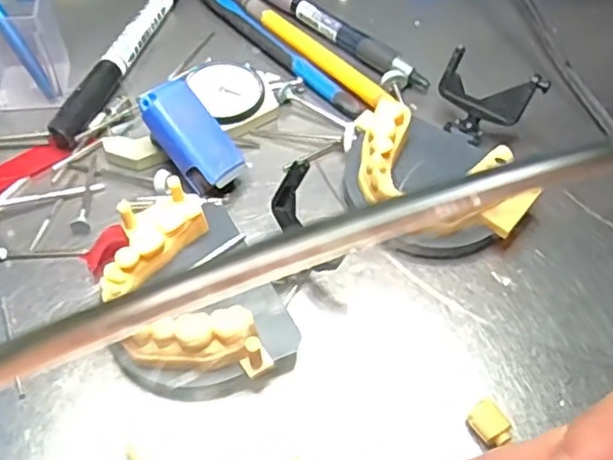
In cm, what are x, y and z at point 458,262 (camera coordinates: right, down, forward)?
(5.9, 1.3, 25.9)

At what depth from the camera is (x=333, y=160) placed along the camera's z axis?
29.4cm

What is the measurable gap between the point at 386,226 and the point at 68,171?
13.8cm

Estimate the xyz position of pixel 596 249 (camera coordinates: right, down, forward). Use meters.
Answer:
(0.115, 0.008, 0.265)

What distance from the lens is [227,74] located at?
31.2cm

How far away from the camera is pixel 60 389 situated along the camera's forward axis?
228mm

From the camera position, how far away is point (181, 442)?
21.4cm

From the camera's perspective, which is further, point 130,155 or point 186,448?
point 130,155

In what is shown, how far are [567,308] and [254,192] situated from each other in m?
0.132

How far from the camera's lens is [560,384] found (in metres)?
0.231

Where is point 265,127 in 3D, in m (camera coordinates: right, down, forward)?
(-0.019, -0.046, 0.306)

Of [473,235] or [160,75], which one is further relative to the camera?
[160,75]

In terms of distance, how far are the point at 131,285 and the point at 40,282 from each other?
0.147 ft

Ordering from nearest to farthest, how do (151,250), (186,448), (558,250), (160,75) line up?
(186,448), (151,250), (558,250), (160,75)

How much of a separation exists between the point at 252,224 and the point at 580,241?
13.1cm

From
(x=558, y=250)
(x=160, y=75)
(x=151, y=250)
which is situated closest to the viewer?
(x=151, y=250)

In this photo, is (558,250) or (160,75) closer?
(558,250)

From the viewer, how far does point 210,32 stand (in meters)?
0.351

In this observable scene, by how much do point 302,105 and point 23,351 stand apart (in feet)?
0.536

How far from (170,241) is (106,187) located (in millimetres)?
57

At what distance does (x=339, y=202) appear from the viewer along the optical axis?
0.279m

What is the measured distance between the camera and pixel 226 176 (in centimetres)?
26.8

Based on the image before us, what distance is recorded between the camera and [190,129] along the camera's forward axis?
266 millimetres
